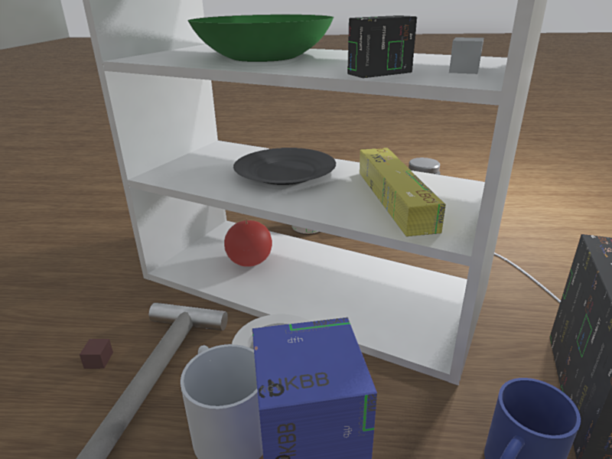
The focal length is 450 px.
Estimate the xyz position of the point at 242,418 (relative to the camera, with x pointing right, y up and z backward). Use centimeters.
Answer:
(-6.0, -18.0, -43.1)

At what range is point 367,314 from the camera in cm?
65.6

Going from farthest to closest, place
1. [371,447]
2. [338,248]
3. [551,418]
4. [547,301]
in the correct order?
[338,248], [547,301], [551,418], [371,447]

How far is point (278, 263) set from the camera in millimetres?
781

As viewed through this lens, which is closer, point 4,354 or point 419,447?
point 419,447

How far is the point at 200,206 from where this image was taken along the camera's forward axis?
847mm

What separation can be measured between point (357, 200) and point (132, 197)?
348 mm

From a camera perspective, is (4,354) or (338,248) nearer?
(4,354)

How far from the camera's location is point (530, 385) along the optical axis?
0.46 metres

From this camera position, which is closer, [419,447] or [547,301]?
[419,447]

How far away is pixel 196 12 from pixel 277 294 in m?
0.47

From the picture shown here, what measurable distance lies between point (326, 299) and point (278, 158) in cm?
23.7

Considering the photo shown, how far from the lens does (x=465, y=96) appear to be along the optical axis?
0.41 metres

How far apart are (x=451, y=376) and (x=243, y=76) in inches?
17.01

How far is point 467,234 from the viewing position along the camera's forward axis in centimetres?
51.5

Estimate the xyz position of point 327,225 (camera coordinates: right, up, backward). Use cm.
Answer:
(2.6, 0.5, -54.3)

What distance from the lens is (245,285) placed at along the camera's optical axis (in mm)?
725

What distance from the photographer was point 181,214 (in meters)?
0.80

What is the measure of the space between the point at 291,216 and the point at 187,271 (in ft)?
0.94

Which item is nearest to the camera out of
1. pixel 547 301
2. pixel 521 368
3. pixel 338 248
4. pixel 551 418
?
pixel 551 418

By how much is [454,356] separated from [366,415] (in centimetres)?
28.2

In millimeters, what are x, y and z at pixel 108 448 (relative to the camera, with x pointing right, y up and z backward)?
(-203, -225, -466)

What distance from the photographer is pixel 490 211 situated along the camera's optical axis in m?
0.44
